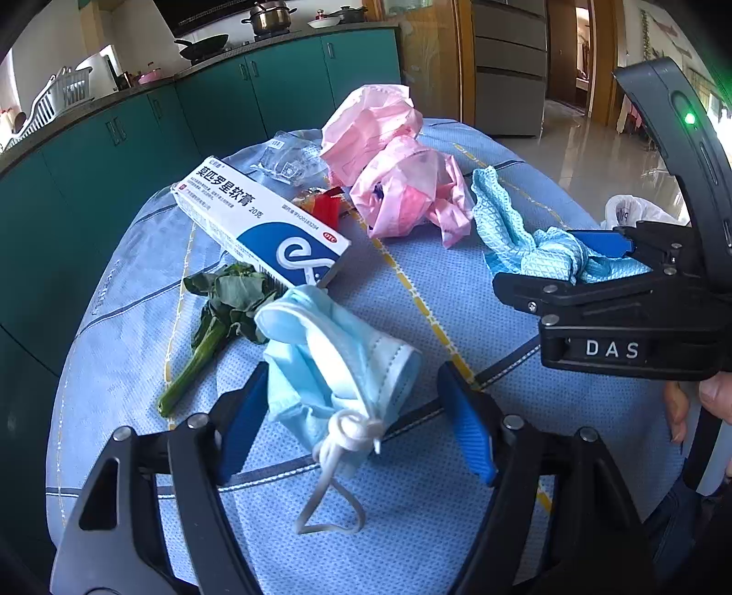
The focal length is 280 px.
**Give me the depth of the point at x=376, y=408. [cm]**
~8.4 cm.

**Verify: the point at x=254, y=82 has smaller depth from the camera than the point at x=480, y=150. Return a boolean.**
False

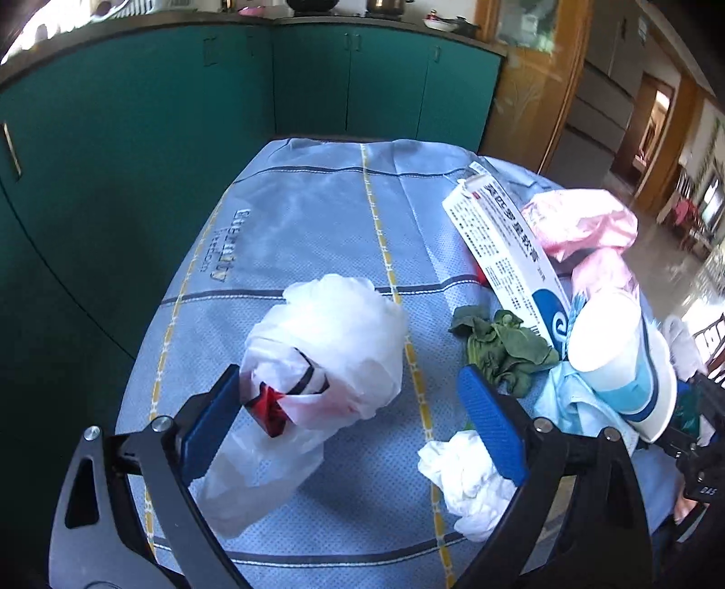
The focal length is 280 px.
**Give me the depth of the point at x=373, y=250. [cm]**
~22.7 cm.

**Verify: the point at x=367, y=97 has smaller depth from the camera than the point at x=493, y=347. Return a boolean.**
False

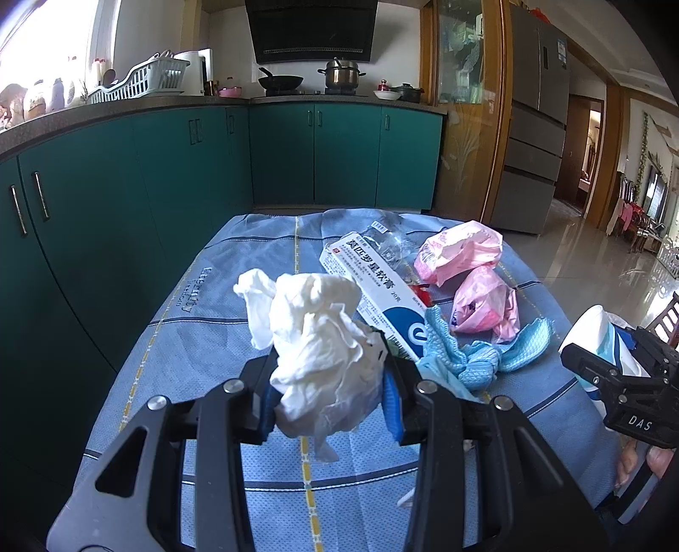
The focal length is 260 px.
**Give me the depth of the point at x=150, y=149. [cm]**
~57.9 cm.

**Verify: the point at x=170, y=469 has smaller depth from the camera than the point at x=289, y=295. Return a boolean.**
True

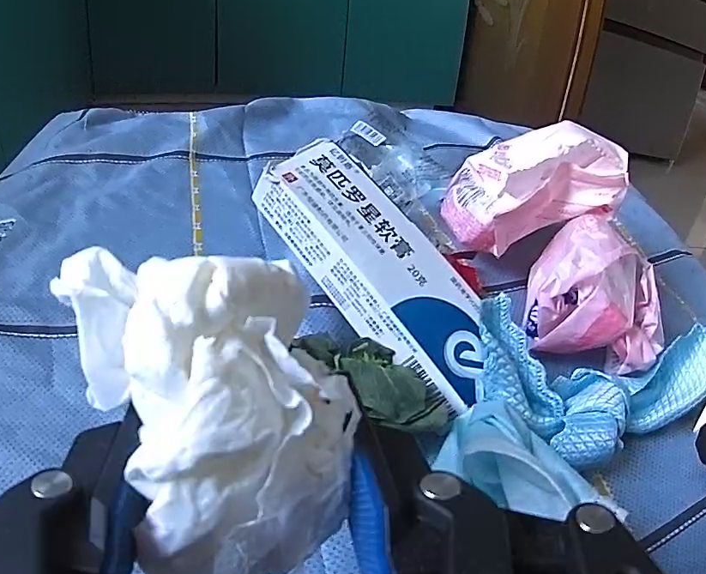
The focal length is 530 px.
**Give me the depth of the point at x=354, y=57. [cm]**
~165.5 cm.

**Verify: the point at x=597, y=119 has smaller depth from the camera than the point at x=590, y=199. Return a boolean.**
False

